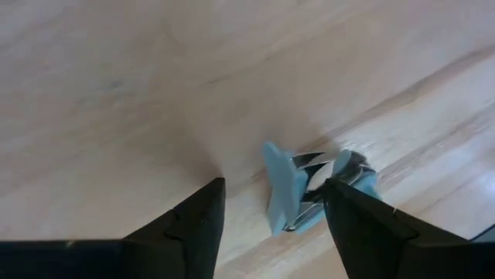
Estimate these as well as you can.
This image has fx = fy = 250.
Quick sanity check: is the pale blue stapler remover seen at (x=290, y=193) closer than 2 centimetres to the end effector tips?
Yes
